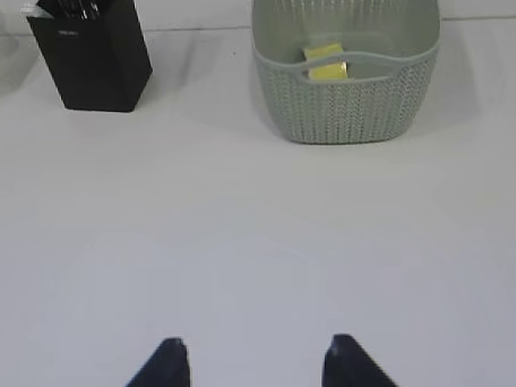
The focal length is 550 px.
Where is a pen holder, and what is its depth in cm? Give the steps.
Pixel: (97, 57)
Opposite edges: (47, 61), (142, 36)
Size in pixels = sqrt((142 - 47)^2 + (61 - 36)^2) = 98 px
Actual size: about 9.4 cm
Depth = focal length * actual size / size in pixels = 550 * 9.4 / 98 = 52.8 cm
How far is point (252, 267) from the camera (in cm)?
41.8
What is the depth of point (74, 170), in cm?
50.8
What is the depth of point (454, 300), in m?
0.38
